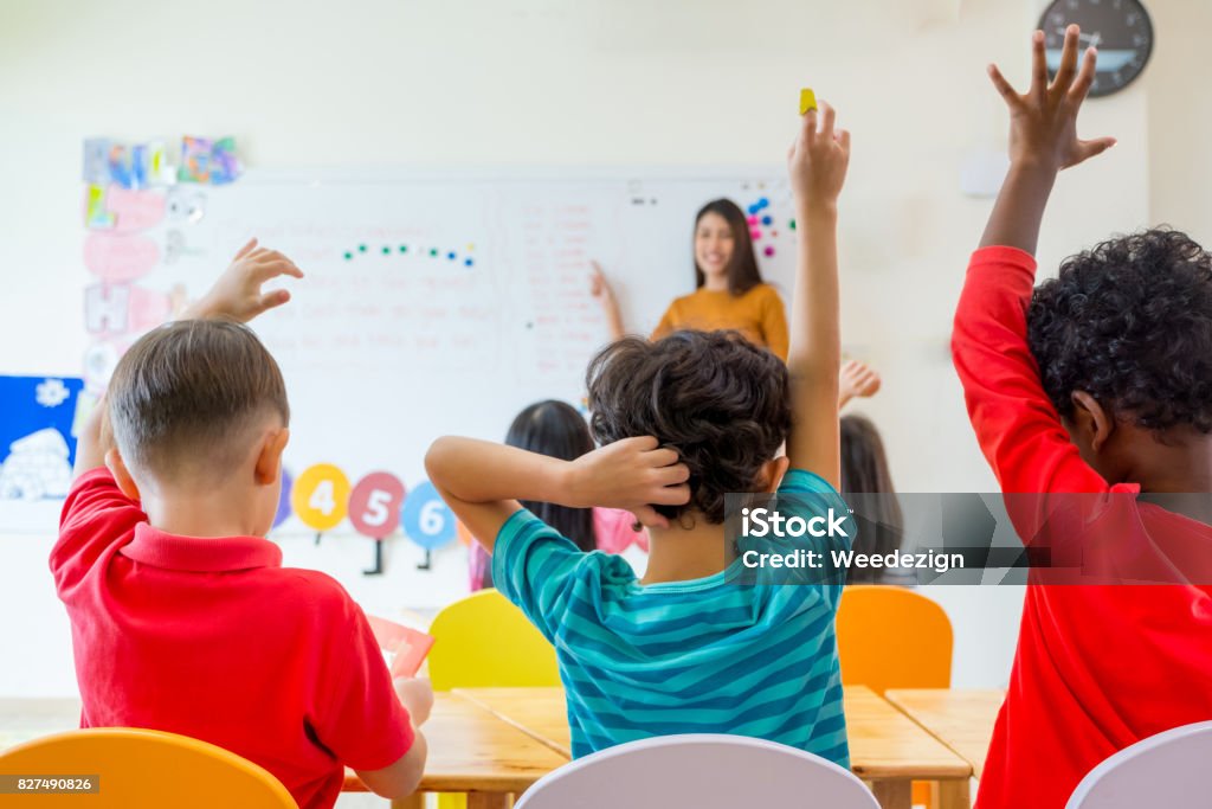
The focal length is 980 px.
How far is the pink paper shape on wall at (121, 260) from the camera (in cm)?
320.1
